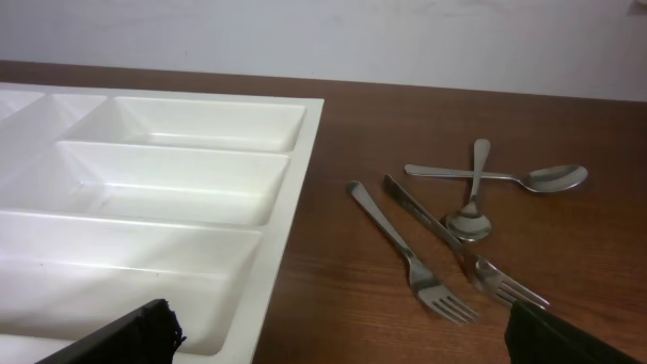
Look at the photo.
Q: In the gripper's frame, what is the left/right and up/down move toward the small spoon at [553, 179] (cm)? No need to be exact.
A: 23 cm right and 7 cm down.
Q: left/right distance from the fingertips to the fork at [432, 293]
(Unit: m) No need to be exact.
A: 0.07 m right.
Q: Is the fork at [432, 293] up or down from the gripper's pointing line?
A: Down.
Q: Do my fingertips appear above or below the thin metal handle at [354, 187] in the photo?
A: Below.
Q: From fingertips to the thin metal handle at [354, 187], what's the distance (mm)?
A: Around 282 mm.
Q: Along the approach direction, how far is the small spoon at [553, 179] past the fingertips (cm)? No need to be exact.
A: Around 27 cm.
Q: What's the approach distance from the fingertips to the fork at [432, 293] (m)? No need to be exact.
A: Around 0.15 m.
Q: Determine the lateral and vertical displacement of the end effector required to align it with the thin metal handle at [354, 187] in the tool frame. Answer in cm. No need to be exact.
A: 2 cm right and 8 cm down.
